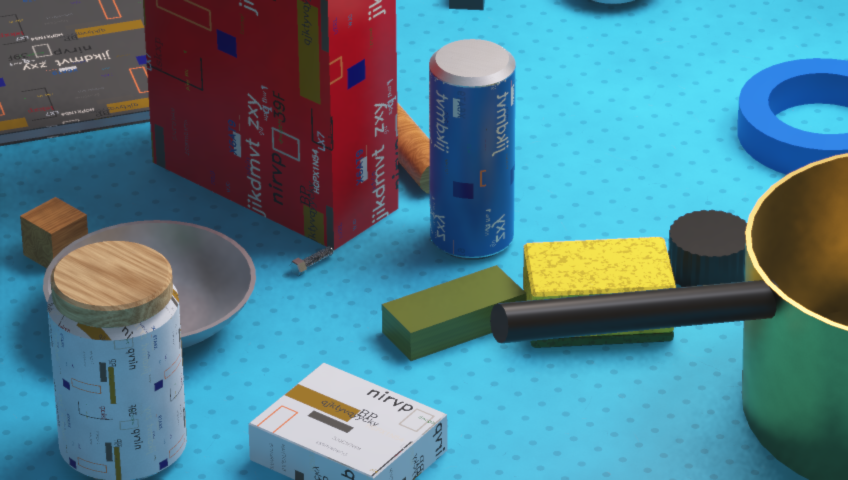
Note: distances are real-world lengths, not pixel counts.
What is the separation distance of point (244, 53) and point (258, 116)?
43 millimetres

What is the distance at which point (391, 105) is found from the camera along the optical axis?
7.078 ft

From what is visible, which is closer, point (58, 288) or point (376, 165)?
point (58, 288)

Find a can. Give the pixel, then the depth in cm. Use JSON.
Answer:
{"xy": [472, 148], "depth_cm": 210.8}

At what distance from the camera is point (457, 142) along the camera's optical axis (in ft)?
6.913

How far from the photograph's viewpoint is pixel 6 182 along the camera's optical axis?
7.335 ft

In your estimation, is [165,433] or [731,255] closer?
[165,433]

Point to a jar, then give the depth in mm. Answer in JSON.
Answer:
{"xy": [117, 361], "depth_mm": 1920}

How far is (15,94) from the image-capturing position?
7.570 feet

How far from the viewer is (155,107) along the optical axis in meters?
2.224

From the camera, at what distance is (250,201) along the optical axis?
2202 mm

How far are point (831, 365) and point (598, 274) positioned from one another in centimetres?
20.5

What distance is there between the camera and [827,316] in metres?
2.099

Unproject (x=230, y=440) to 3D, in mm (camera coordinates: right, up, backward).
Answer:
(-113, -117, -2007)

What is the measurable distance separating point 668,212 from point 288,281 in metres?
0.252

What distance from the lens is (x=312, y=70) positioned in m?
2.103

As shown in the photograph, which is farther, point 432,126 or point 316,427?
point 432,126

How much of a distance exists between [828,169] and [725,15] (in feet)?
1.257

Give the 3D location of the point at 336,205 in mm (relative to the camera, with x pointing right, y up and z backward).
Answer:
(-55, 22, -2151)
